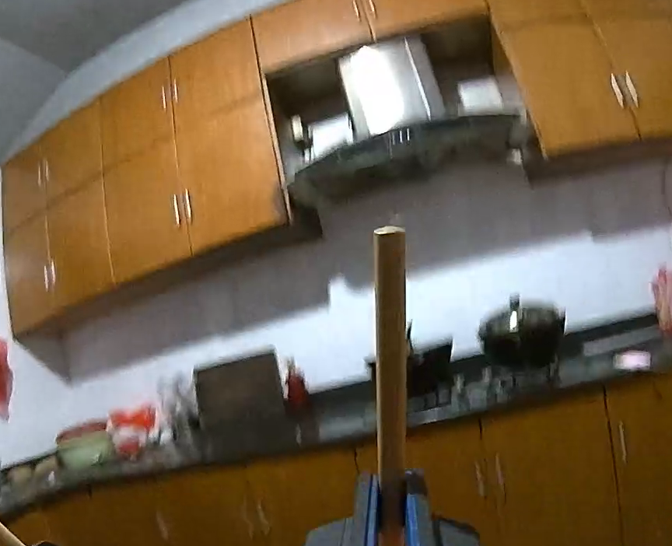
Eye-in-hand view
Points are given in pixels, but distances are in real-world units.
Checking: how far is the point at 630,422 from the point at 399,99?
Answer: The distance is about 4 feet.
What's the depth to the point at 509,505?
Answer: About 4 feet.
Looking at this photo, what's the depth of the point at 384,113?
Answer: 6 feet.
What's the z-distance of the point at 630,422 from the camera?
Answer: Roughly 4 feet from the viewpoint.
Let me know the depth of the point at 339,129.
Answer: Its depth is about 7 feet.
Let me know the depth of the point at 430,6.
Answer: Around 5 feet.
